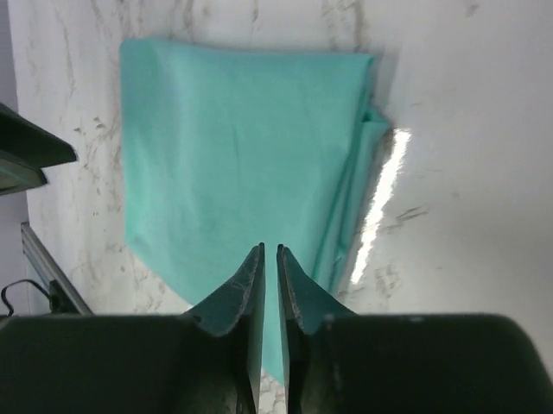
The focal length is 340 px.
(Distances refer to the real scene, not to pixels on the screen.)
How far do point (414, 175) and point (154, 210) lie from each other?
0.220m

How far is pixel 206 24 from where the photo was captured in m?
0.246

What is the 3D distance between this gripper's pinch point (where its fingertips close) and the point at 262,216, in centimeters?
6.6

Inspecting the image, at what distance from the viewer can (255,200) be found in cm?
21.6

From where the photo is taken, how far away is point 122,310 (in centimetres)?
44.6

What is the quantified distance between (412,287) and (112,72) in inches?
13.92

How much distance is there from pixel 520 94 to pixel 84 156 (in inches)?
18.43

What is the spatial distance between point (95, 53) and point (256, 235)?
1.011ft

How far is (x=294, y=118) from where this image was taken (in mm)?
184

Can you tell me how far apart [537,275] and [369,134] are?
0.093 meters

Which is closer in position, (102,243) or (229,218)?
(229,218)

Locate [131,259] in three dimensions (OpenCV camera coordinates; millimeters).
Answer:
(-169, 61, 398)

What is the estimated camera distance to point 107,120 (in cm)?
38.0

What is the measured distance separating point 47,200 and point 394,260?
2.050ft

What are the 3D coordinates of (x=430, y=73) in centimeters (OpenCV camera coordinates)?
(7.1, -6.1, 15.3)

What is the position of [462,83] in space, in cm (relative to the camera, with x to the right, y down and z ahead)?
(8.2, -5.4, 14.5)

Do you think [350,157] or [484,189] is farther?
[350,157]

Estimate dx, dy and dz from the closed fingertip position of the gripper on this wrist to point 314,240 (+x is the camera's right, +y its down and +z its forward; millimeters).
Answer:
(25, -2, 42)

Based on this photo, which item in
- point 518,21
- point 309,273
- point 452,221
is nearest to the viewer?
point 309,273

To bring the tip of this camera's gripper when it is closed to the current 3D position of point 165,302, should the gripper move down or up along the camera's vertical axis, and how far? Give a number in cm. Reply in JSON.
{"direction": "down", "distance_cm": 8.0}

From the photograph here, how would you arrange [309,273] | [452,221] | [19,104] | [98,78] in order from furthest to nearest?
[19,104] → [98,78] → [452,221] → [309,273]

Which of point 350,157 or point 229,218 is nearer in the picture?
point 350,157

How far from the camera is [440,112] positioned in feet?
0.502

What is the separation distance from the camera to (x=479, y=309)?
15.6cm

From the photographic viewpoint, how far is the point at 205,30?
0.248 m

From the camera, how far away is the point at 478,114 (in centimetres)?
14.3

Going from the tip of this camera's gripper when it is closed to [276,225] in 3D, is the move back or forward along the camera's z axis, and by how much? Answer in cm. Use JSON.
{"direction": "forward", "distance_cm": 5.7}
